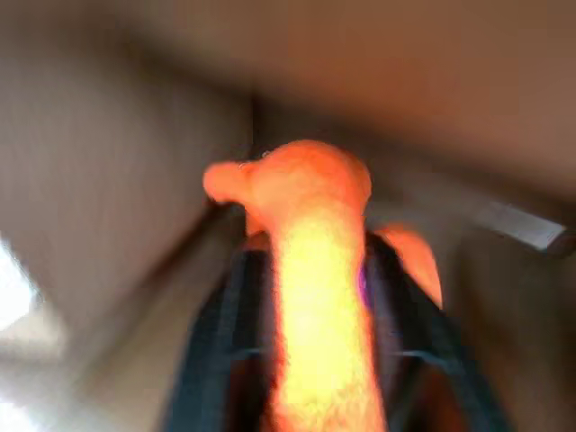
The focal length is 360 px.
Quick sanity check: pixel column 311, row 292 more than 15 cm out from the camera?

no

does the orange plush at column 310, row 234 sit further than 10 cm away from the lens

no

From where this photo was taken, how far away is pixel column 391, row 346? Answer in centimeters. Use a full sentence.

Pixel column 391, row 346 lies at roughly 6.2 cm from the camera.

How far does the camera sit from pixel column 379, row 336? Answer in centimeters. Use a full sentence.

Looking through the camera, pixel column 379, row 336 is about 6.5 cm away.

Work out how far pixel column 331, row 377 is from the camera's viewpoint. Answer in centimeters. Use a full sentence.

The distance from the camera to pixel column 331, row 377 is 6.4 cm.

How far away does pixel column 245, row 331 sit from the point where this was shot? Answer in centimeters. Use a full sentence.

The z-distance from the camera to pixel column 245, row 331 is 6.3 cm.

